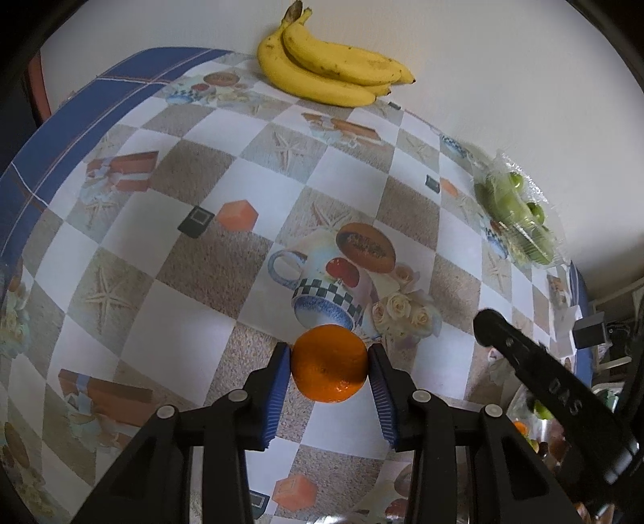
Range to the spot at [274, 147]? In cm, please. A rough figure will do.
Approx. 20cm
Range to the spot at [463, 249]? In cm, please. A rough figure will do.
Approx. 23cm
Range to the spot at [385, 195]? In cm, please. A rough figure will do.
Approx. 22cm
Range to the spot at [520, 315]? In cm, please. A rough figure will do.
Approx. 24cm
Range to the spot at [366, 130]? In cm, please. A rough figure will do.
Approx. 25cm
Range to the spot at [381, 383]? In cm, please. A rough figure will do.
Approx. 9cm
